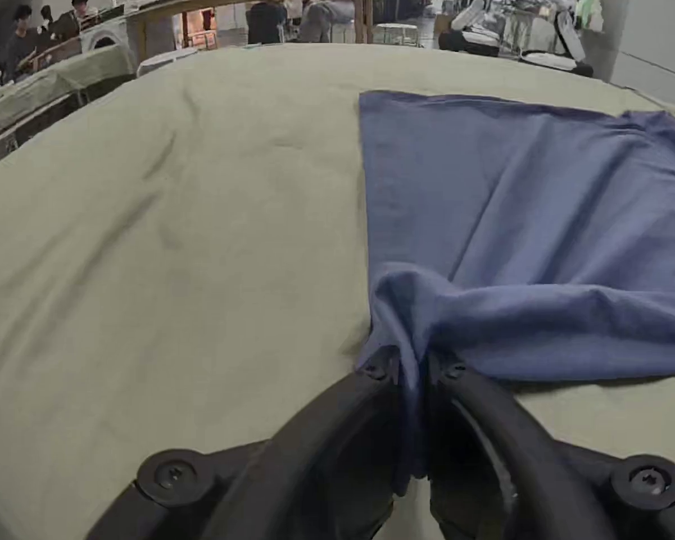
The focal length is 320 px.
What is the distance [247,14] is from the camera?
195.7cm

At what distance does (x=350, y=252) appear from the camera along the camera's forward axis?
0.192 meters

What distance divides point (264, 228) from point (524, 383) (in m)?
0.176

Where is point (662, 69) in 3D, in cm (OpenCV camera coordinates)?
(298.7, -179.7, 144.6)

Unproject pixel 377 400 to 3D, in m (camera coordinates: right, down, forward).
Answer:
(0.010, 0.038, 0.087)

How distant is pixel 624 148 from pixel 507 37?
13.472ft

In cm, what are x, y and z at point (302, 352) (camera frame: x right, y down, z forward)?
(-1.7, 3.9, 15.0)

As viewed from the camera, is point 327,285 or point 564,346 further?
point 327,285

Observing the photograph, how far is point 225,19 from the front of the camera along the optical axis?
16.330ft

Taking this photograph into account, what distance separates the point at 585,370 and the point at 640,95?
1141 mm

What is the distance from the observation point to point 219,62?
706mm

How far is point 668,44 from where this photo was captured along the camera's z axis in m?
1.241

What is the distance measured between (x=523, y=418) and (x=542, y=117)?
40.3cm

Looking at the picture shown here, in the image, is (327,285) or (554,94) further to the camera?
(554,94)

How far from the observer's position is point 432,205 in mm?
216

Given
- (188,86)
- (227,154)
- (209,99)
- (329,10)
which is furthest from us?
(329,10)

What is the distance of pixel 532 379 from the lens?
115mm

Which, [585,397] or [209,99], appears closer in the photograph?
[585,397]

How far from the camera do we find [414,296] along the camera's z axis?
127mm

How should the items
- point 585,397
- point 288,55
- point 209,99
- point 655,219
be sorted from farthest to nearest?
point 288,55
point 209,99
point 655,219
point 585,397

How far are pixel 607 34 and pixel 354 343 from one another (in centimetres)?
373.3

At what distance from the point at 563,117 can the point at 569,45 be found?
2.829 m

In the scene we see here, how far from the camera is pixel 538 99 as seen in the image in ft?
1.380
